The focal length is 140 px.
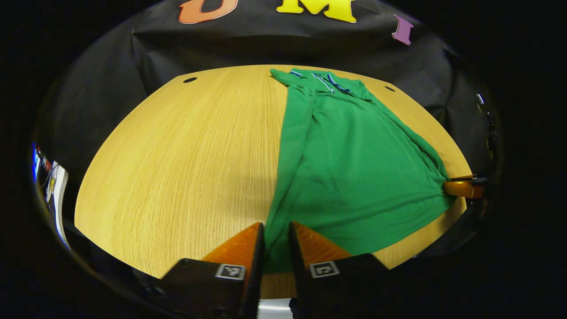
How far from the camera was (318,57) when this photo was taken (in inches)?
15.76

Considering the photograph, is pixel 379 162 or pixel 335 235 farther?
pixel 379 162

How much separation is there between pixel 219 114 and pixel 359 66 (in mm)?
634

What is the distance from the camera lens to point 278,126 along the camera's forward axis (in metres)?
0.193

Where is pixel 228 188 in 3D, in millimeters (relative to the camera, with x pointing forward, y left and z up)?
(137, 57, -34)

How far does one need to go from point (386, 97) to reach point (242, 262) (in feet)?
1.801

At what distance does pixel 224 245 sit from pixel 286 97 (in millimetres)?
273

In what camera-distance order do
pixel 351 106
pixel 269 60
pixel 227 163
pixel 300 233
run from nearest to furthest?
pixel 300 233 < pixel 227 163 < pixel 351 106 < pixel 269 60

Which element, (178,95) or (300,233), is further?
(178,95)

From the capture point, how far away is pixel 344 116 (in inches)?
8.66

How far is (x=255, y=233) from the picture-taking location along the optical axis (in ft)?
0.333

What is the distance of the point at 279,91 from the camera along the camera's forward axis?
0.864 feet

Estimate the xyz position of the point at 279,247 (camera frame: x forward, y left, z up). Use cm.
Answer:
(10.7, 0.4, -9.1)

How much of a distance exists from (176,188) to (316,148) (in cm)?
18.3

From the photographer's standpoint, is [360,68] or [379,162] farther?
[360,68]

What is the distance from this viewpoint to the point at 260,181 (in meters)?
0.145

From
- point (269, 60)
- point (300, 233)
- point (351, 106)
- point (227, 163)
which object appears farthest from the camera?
point (269, 60)

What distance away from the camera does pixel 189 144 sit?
165mm

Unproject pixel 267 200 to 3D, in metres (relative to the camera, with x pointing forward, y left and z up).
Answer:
(0.134, 0.015, -0.044)

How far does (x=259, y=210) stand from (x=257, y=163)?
59mm

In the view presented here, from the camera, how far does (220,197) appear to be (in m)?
0.131

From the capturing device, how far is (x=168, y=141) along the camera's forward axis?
0.545ft

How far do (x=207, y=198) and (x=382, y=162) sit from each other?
0.228 metres
